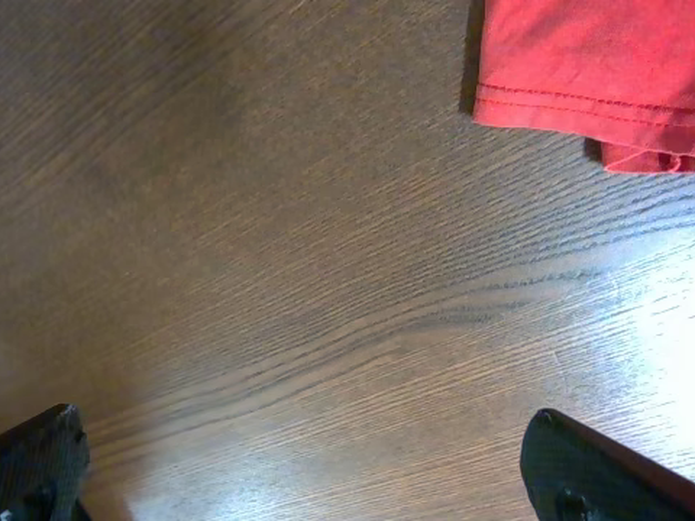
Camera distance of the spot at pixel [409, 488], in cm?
Around 28.1 centimeters.
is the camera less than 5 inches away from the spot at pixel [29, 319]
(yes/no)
no
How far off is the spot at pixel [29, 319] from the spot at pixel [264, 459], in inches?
Roughly 6.9 inches.
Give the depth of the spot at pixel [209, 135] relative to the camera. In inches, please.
Roughly 9.0 inches from the viewpoint.
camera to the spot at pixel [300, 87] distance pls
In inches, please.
Estimated at 8.5 inches.
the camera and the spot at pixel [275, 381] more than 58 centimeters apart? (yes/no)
no
